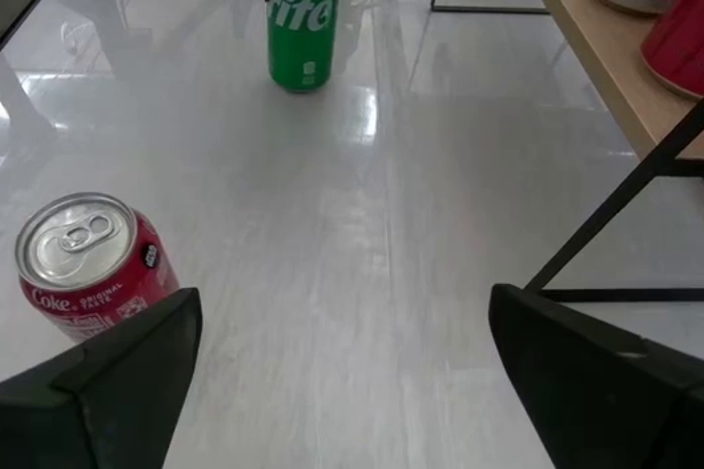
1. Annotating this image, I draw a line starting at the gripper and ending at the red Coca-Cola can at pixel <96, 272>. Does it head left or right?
Left
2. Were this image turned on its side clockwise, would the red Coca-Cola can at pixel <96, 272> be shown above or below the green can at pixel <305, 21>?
Above
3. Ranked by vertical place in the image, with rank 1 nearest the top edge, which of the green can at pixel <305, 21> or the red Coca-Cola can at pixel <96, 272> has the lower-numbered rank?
The green can
